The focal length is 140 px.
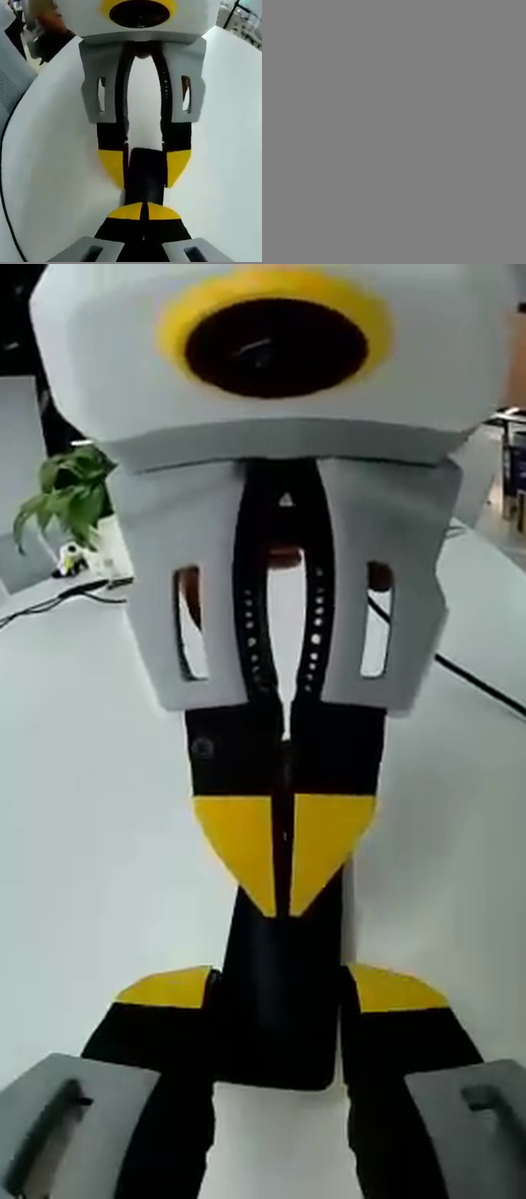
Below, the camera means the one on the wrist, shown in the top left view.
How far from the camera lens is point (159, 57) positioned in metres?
0.088

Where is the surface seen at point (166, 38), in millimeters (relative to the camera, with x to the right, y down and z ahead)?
(21, -57, 73)

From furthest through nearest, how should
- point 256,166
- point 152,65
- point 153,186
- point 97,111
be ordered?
1. point 152,65
2. point 256,166
3. point 153,186
4. point 97,111

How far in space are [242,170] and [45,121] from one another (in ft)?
0.937

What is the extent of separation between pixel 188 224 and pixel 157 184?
65 mm

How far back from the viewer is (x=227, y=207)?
0.432 feet

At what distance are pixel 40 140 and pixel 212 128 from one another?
9.23 inches

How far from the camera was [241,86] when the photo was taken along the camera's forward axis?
22.8 cm

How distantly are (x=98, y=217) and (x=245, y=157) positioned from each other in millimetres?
214

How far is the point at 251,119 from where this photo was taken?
0.191 m

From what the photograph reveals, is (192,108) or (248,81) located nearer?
(192,108)

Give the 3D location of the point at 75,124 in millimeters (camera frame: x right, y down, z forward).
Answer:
(-72, -8, 173)

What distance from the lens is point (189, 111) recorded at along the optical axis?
9.9 centimetres

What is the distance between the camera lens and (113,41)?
0.079 meters

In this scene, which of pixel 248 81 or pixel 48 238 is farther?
pixel 248 81

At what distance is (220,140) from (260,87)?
246 millimetres

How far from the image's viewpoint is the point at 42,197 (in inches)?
5.21

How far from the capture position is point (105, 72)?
9.3 cm

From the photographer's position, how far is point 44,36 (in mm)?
588

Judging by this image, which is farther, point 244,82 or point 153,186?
point 244,82

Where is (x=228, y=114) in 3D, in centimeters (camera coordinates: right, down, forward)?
(15.6, -2.6, 19.1)

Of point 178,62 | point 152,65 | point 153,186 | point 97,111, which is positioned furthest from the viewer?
point 152,65

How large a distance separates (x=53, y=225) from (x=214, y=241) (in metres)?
0.192
